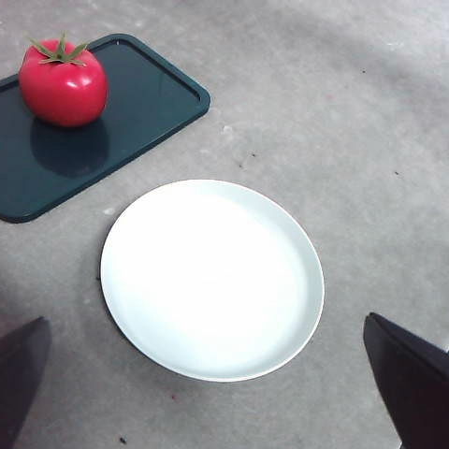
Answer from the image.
Q: Which direction, right or left, gets the tomato @ (64,86) over to the plate @ (211,273)?
A: Right.
Q: Would going 12 cm forward leave the gripper's fingertips short of the plate @ (211,273)?
A: Yes.
Q: If you start at the tomato @ (64,86) and move toward the plate @ (211,273) in the picture, do you go down or up?
A: Down.
